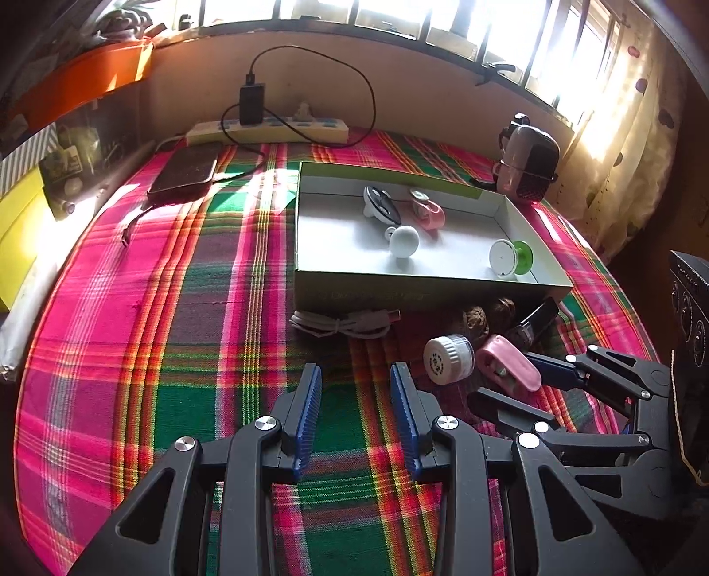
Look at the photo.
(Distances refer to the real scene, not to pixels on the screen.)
Query: distance point [526, 167] and point [468, 79]
Result: 28.1cm
Query: How much greater is the camera distance to point [526, 167] than to point [409, 248]?
Result: 10.2cm
Query: Point [409, 248] and point [187, 440]: distance?
Result: 19.0cm
Query: How far is point [187, 440] from where the picture was taken?
Result: 6.4cm
Query: Let me know the depth of point [468, 79].
Result: 39.3cm
Query: Distance from camera to point [261, 106]: does it exceed 20cm?
Result: yes
Query: Please report the distance between the lens and point [421, 336].
Result: 17.2cm
